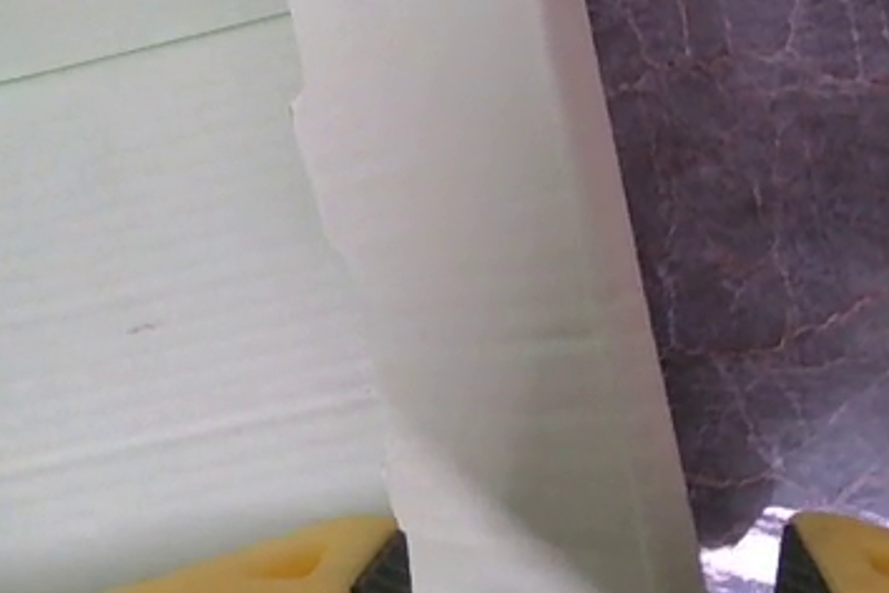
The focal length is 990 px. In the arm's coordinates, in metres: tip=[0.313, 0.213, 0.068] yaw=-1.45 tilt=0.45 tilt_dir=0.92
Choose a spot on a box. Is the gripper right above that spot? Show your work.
Box: at (51, 222)
Where the gripper would land: (602, 541)
Offset right in the picture ≈ -0.099 m
Offset up in the picture ≈ 0.021 m
Picture right, in the arm's axes = (cos(yaw), sin(yaw)) = (cos(-1.45), sin(-1.45)) = (0.121, -0.993)
Picture up, in the arm's axes = (-sin(yaw), cos(yaw)) = (0.993, 0.121)
Move = offset right × picture right + offset up × picture up = -0.099 × (0.121, -0.993) + 0.021 × (0.993, 0.121) = (0.009, 0.101) m
Goal = tip + move = (0.313, 0.213) + (0.009, 0.101) = (0.322, 0.314) m
Distance to move = √(0.009² + 0.101²) = 0.101 m
Lined up (within 0.02 m)? 0.101 ≥ 0.02, so no
